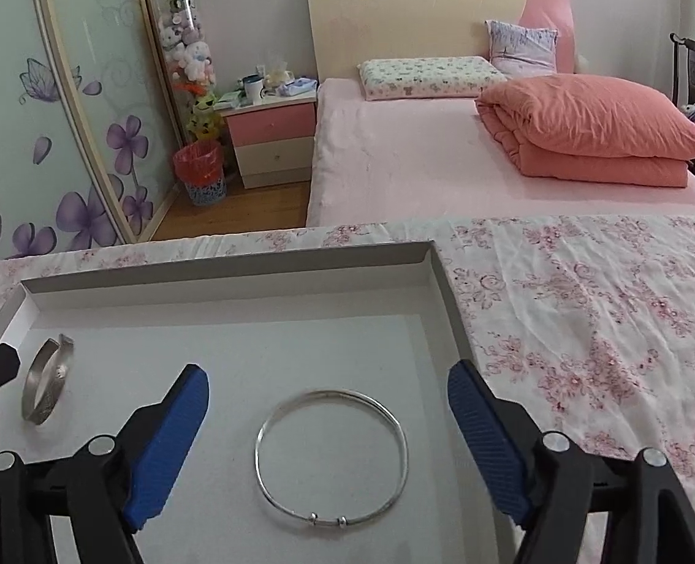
> From the camera, how far is the floral bench cloth located at (636, 336)? No need to be exact.
roughly 189 millimeters
> Could you estimate how far the floral pink cloth located at (606, 336) is from the camera? No need to be exact.
roughly 194 millimeters
> how far the shallow white tray located at (231, 277) from the spot at (163, 16)
No need to be exact.
roughly 1992 millimeters
